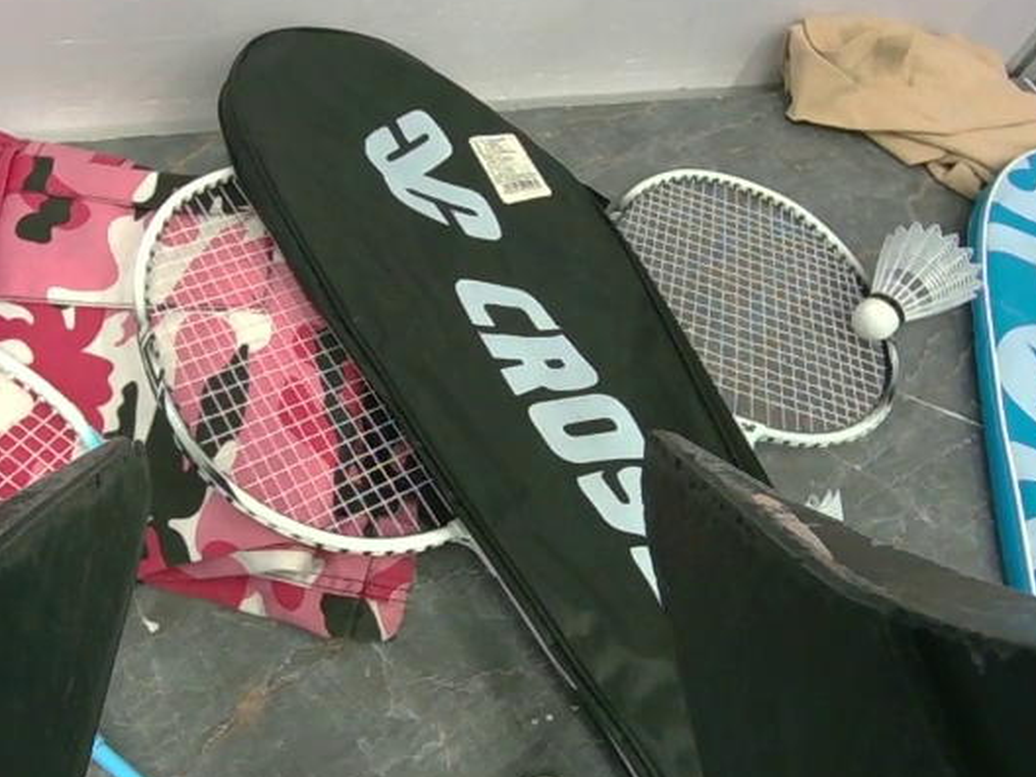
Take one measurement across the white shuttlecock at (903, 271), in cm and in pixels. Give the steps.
Physical size ≈ 5.8 cm
Opposite edges: (887, 236), (924, 316)
Size in pixels = sqrt((924 - 887)^2 + (316 - 236)^2) = 88 px
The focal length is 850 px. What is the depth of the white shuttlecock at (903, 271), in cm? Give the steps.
Depth = focal length * physical size / size in pixels = 850 * 5.8 / 88 = 56.0 cm
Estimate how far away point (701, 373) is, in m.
0.47
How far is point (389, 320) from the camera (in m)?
0.42
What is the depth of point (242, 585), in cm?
39.0
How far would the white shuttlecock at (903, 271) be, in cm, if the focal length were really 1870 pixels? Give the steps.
Depth = focal length * physical size / size in pixels = 1870 * 5.8 / 88 = 123.2 cm
